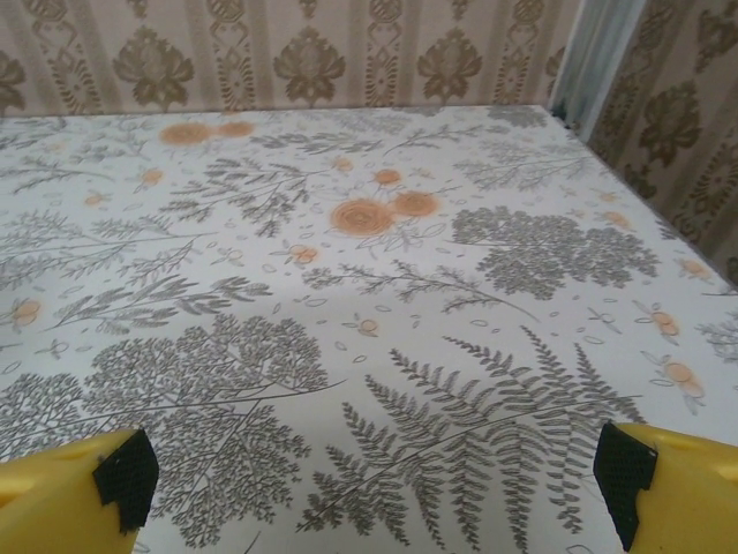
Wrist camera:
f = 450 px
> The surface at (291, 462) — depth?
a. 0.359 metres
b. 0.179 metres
b.
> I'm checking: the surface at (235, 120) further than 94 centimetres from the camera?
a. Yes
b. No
b.
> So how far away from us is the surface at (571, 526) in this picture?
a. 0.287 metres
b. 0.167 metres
b.
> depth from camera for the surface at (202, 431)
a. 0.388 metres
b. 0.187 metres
b.
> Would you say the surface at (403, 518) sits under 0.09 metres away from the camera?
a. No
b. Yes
a.
